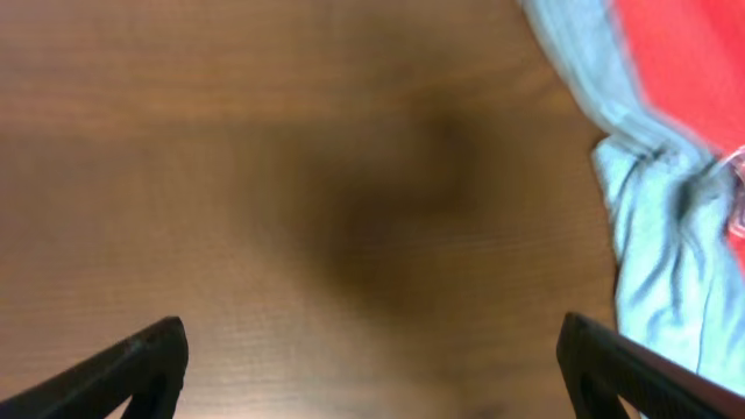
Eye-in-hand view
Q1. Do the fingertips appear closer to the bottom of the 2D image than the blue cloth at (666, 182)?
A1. Yes

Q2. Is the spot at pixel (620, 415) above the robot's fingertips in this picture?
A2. No

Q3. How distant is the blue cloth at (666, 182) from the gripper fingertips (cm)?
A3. Around 24.4 centimetres

